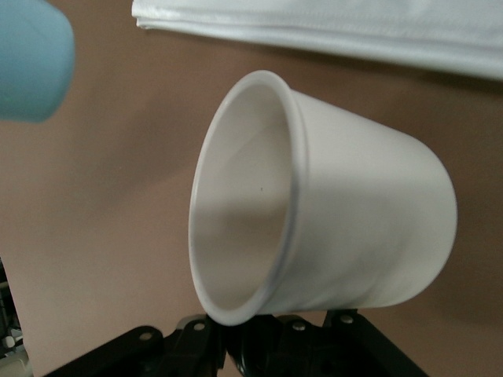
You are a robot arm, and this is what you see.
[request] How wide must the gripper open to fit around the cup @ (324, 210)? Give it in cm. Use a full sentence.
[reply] For the cup @ (324, 210), the width is 7.6 centimeters.
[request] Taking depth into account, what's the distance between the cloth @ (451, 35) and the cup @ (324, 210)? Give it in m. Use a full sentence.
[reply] The 3D distance between the cloth @ (451, 35) and the cup @ (324, 210) comes to 0.128 meters.
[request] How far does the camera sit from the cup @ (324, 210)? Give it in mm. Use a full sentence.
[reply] Seen from the camera, the cup @ (324, 210) lies at a depth of 86 millimeters.
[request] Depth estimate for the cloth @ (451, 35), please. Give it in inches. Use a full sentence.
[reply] In this image, the depth of the cloth @ (451, 35) is roughly 5.8 inches.
